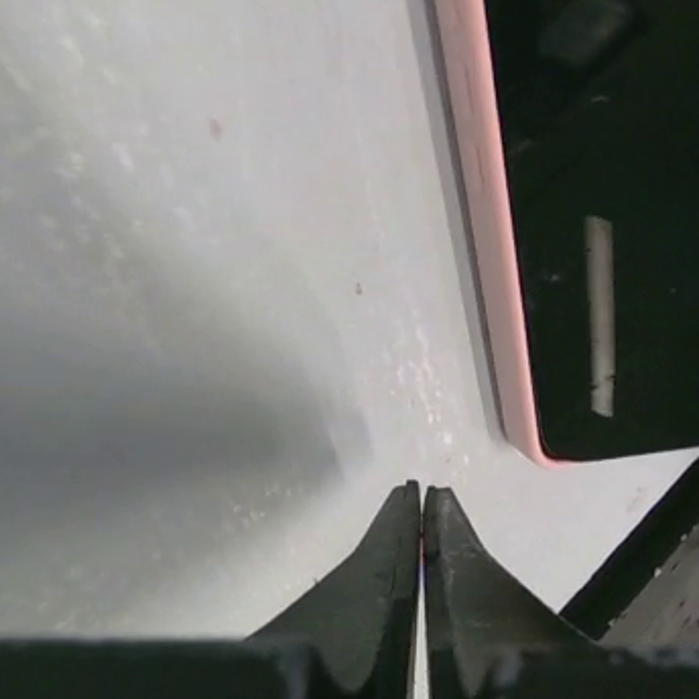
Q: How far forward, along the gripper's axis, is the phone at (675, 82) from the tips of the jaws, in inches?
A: 2.1
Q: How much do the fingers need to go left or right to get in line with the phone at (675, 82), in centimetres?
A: 4.6 right
